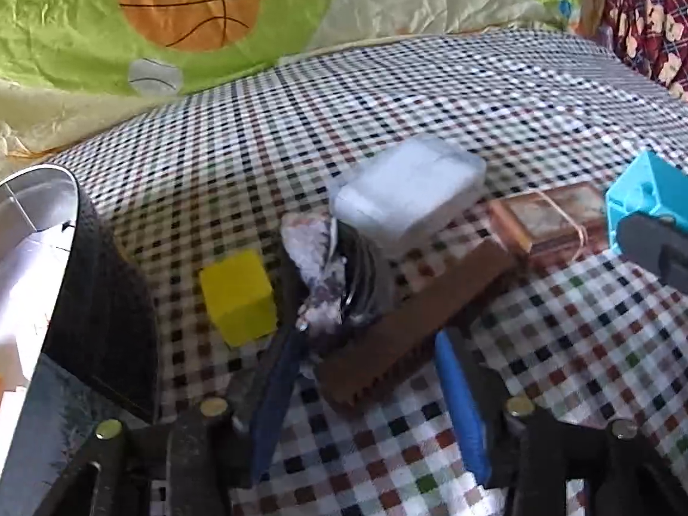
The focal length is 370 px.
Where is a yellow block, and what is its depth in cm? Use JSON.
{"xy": [238, 294], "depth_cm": 14.1}
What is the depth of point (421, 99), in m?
0.302
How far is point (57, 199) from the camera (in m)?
0.184
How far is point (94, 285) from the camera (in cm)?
10.8
